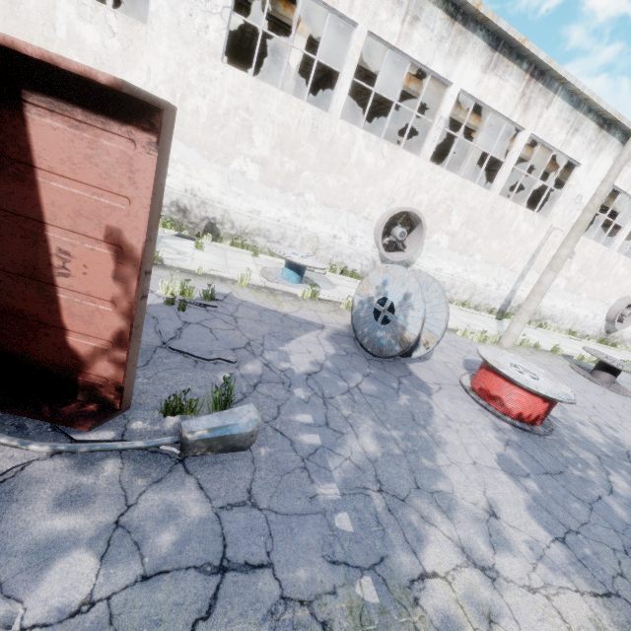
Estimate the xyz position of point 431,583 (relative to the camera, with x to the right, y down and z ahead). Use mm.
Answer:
(1102, 2545, 3000)

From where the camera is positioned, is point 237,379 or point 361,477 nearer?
point 361,477

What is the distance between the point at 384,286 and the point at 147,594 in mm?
6105

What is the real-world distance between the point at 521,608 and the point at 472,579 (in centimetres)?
47

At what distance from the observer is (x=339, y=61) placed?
18.8 meters

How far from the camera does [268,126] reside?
34.8ft

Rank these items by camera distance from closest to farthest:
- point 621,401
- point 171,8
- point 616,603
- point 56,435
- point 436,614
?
point 436,614 → point 56,435 → point 616,603 → point 171,8 → point 621,401

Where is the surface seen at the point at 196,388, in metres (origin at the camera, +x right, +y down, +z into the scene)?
(-1.60, 0.99, 4.25)

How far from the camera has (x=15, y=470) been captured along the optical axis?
2682 millimetres

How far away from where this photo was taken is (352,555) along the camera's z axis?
2.99m

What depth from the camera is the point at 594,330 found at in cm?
2080

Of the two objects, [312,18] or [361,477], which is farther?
[312,18]

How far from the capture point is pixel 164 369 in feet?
14.6

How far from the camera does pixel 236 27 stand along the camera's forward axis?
1917 centimetres

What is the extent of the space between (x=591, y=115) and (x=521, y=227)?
16.7 feet

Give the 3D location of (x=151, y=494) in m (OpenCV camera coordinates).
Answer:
(-1.50, 1.63, 2.88)

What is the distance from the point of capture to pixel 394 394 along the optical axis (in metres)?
5.98

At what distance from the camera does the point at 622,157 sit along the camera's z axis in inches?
384

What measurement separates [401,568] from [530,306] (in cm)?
1130

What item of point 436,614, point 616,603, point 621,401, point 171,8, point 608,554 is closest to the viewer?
point 436,614

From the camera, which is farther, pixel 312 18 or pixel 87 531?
pixel 312 18

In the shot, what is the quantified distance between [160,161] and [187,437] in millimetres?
2554

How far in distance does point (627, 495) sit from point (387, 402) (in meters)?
4.47
